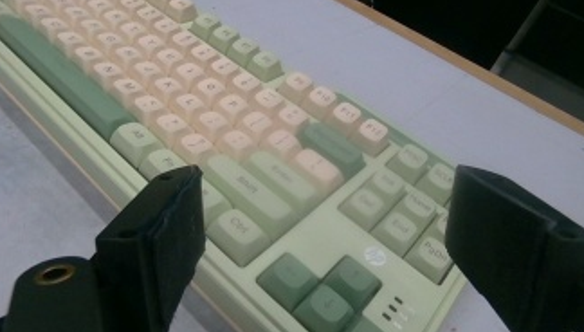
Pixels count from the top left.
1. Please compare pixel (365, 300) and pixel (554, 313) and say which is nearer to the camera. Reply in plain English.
Between pixel (554, 313) and pixel (365, 300), the nearer to the camera turns out to be pixel (554, 313).
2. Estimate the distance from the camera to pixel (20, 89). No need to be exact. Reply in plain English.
The estimated depth of pixel (20, 89) from the camera is 0.21 m.
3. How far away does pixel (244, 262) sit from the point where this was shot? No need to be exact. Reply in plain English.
Measured from the camera, pixel (244, 262) is 0.16 m away.
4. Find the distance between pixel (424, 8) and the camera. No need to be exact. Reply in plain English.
In this image, the depth of pixel (424, 8) is roughly 1.74 m.
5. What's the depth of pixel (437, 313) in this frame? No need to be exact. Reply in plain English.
The photo places pixel (437, 313) at a depth of 0.16 m.
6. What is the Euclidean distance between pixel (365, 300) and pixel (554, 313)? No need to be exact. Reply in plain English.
The distance separating pixel (365, 300) and pixel (554, 313) is roughly 0.09 m.
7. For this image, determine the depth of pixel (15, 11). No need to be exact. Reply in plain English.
In this image, the depth of pixel (15, 11) is roughly 0.25 m.
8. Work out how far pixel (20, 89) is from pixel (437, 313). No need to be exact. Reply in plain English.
The distance separating pixel (20, 89) and pixel (437, 313) is roughly 0.23 m.
